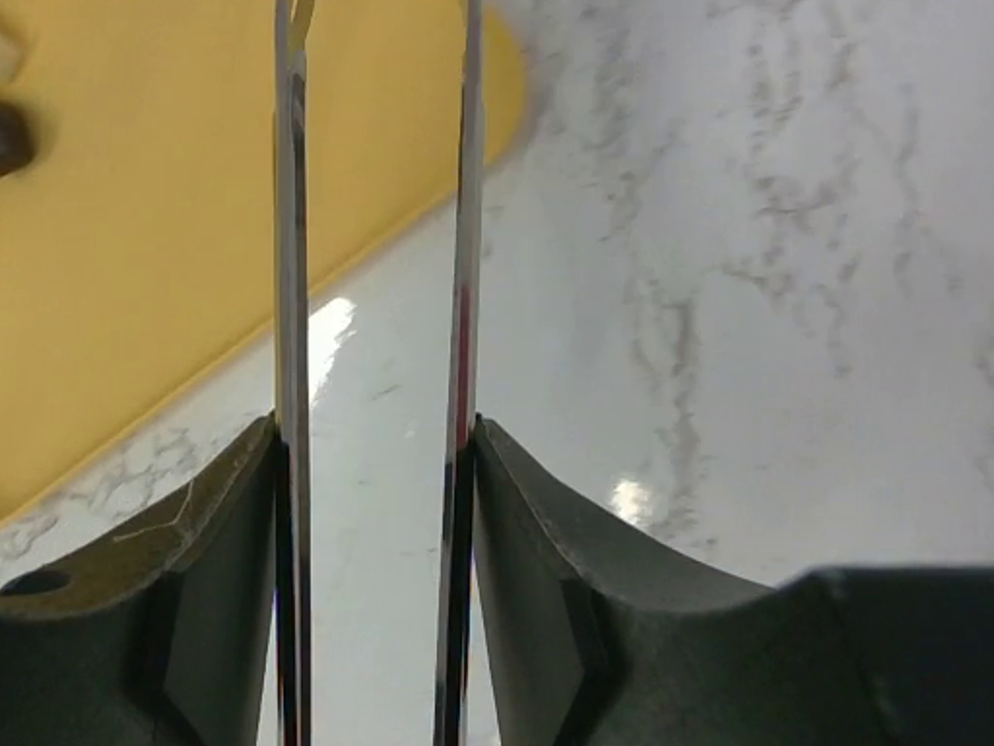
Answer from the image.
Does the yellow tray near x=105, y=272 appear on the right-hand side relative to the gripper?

No

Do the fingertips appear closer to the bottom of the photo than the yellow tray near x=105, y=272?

Yes.

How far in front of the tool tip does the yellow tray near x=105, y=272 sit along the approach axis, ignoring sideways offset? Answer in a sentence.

The forward offset of the yellow tray near x=105, y=272 from the gripper's fingertips along the gripper's pointing direction is 14.3 cm.

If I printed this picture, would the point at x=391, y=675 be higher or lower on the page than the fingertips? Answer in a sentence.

In the picture, the point at x=391, y=675 appears lower than the fingertips.

